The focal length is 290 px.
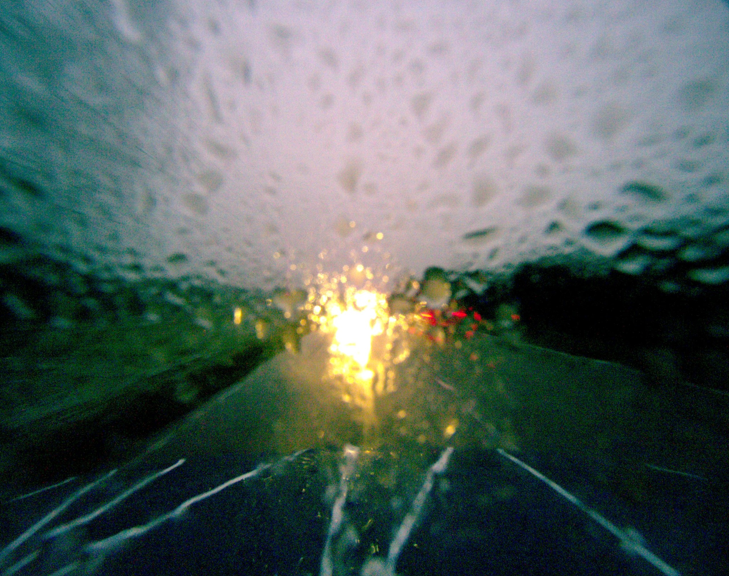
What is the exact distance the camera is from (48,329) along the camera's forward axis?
57129 mm

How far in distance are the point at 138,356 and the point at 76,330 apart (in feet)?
152

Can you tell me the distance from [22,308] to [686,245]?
20902 mm

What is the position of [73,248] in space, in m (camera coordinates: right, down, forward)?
(-6.93, -0.95, 6.65)

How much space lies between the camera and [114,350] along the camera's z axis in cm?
3204

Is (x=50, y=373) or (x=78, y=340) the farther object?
(x=78, y=340)

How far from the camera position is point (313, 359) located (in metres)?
8.47

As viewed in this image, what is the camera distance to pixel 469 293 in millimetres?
24979

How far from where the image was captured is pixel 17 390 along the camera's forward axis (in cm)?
1682

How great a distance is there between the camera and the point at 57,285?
7724mm

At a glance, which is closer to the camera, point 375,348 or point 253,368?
point 253,368

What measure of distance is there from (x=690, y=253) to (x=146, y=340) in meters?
53.2

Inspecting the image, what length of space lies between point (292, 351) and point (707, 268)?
13157mm

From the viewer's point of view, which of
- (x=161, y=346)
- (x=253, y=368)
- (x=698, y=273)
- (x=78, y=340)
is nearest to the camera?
(x=253, y=368)

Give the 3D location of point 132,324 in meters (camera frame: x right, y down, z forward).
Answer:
(-56.49, 8.96, 67.55)

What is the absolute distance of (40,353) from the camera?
3060 cm

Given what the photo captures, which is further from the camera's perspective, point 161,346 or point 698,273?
point 161,346

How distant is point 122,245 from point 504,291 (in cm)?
2153

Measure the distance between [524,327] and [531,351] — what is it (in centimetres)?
999

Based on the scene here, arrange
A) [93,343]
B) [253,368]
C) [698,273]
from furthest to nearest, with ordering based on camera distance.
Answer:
[93,343] > [698,273] > [253,368]

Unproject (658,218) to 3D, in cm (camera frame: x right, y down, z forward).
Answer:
(1343, -315, 1376)

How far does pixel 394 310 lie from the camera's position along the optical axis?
47.3 m

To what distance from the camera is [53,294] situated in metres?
6.76
